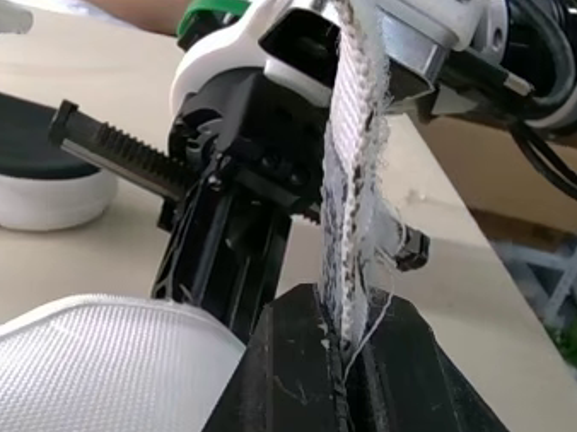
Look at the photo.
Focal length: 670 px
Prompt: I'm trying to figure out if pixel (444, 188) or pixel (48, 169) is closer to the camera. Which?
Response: Pixel (48, 169) is closer.

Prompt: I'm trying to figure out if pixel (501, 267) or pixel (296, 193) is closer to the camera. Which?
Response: Pixel (296, 193) is closer.

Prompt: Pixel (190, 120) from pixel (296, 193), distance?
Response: Somewhere around 4.3 cm.

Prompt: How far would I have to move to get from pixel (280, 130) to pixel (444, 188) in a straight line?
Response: Estimated: 28.4 cm.

